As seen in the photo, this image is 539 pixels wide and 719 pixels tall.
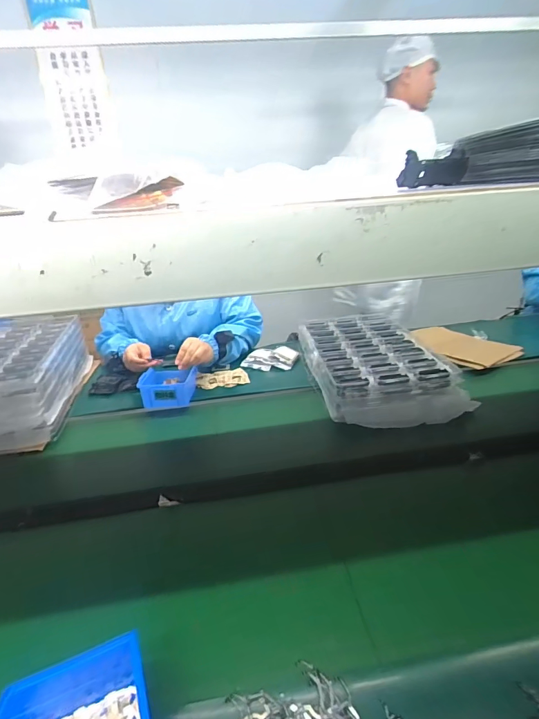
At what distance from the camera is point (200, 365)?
1.09 metres

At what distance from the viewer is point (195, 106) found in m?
1.96

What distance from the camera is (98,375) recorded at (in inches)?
44.58

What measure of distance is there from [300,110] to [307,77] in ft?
0.43

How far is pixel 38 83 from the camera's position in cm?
182.3

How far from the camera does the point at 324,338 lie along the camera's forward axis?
1132 mm

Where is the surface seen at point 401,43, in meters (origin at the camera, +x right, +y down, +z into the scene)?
(0.489, -1.165, 1.468)

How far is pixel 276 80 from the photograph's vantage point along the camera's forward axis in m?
1.81

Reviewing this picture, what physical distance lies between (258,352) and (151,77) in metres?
1.61

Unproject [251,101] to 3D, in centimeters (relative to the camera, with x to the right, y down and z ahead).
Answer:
(-8.8, -123.7, 190.6)

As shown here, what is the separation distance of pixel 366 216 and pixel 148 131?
2.19 m

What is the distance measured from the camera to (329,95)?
5.722 ft

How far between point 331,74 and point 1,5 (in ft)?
4.82

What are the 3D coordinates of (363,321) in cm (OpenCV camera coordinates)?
(29.7, -11.9, 125.2)

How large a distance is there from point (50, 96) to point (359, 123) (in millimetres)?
1425

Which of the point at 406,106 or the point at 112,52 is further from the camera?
the point at 112,52

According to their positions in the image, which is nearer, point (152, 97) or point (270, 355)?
point (270, 355)

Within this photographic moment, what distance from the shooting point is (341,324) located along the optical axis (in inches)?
48.95

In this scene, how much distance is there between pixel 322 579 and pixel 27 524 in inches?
18.18

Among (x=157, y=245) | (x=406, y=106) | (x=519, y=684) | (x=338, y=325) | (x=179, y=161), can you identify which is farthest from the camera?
(x=179, y=161)

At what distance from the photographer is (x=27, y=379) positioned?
815mm

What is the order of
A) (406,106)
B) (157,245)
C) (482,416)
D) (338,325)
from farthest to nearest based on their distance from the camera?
(406,106), (338,325), (482,416), (157,245)

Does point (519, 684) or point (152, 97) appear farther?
point (152, 97)
